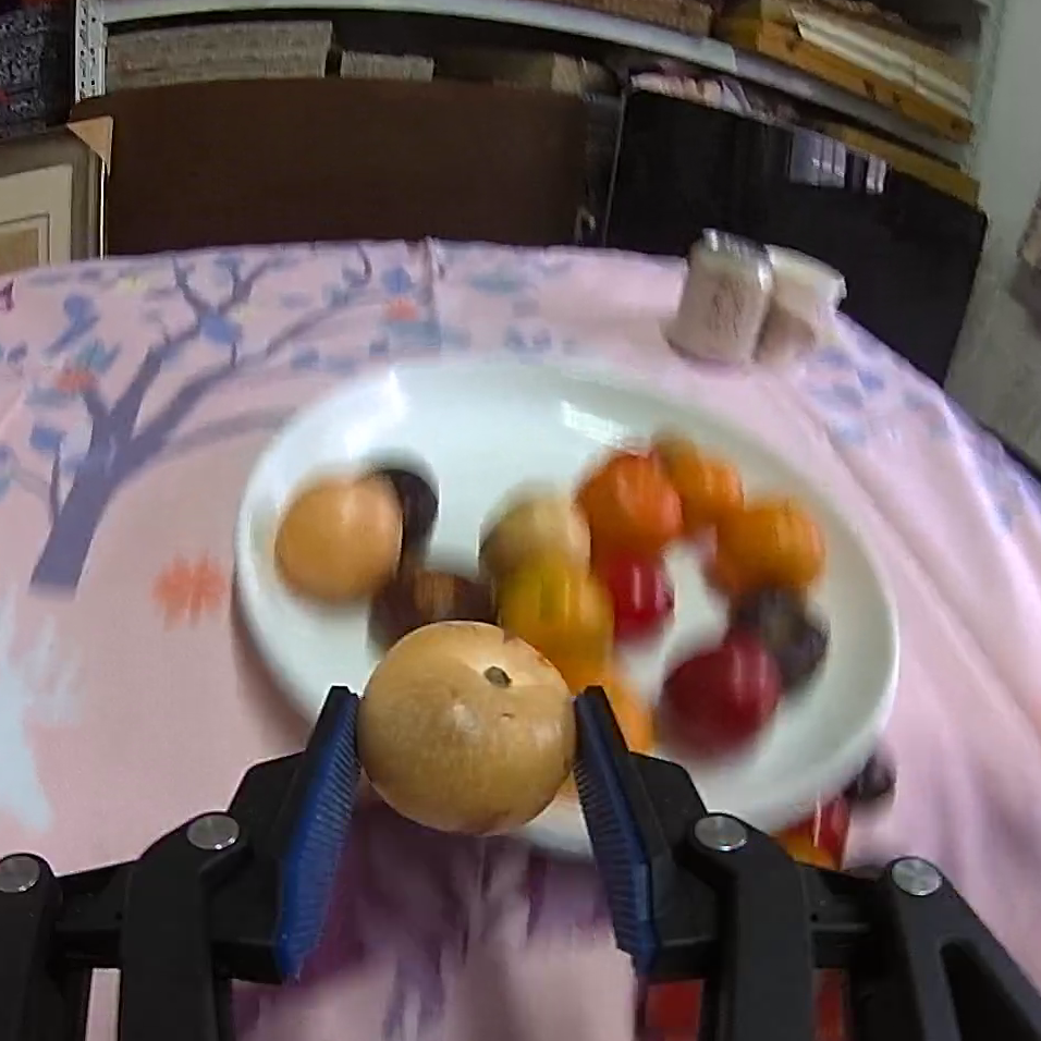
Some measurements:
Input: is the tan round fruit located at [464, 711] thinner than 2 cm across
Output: no
